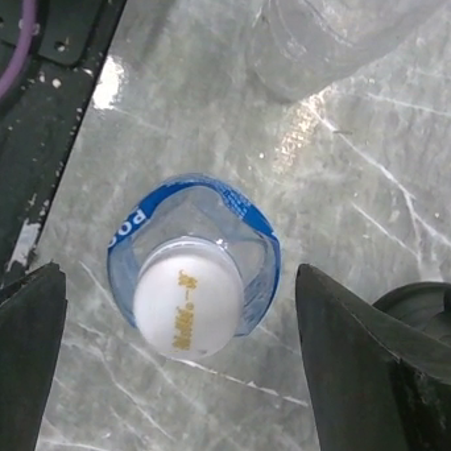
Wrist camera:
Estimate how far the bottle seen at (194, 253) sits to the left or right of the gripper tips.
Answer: 0.5 cm right
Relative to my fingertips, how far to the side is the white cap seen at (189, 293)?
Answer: 0.3 cm right
